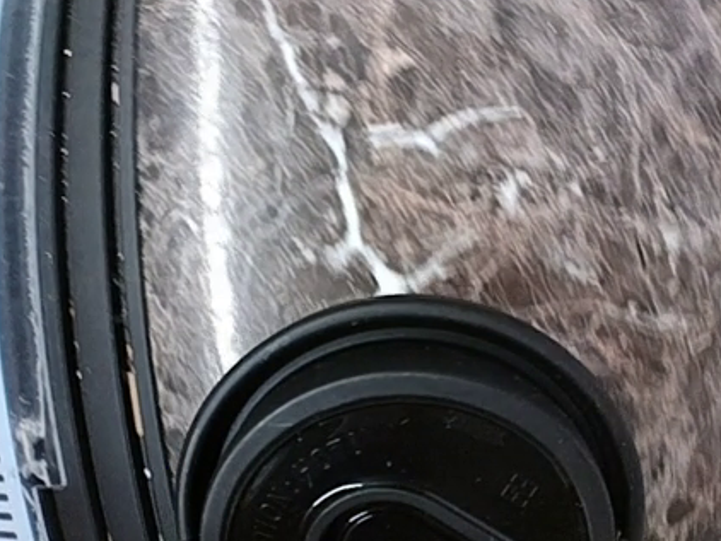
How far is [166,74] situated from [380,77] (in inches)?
4.06

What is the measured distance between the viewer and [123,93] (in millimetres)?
264

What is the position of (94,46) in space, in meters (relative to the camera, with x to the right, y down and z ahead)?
(-0.138, -0.114, 0.266)

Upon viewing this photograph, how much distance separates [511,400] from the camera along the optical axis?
0.083m

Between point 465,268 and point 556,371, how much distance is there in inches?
6.31

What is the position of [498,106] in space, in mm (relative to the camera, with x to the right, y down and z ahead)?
(61, -74, 251)

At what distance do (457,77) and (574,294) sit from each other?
0.111m

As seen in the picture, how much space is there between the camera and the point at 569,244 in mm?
247

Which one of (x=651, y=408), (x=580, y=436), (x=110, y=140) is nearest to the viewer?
(x=580, y=436)

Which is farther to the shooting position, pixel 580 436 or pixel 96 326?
pixel 96 326

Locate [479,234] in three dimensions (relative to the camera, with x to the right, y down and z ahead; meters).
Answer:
(0.051, -0.016, 0.250)

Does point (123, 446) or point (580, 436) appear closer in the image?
point (580, 436)

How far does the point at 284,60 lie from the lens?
10.17 inches

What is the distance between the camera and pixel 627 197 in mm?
246

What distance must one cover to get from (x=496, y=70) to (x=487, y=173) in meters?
0.049

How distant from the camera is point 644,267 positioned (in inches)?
9.61

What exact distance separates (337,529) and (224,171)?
0.200 m

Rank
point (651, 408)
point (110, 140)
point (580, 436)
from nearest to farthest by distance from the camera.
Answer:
1. point (580, 436)
2. point (651, 408)
3. point (110, 140)

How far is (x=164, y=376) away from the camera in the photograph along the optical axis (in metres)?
0.256

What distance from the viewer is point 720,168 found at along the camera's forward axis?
0.243 metres

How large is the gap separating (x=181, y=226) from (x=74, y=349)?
0.084 meters

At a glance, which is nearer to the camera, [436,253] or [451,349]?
[451,349]

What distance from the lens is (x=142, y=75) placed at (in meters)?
0.263
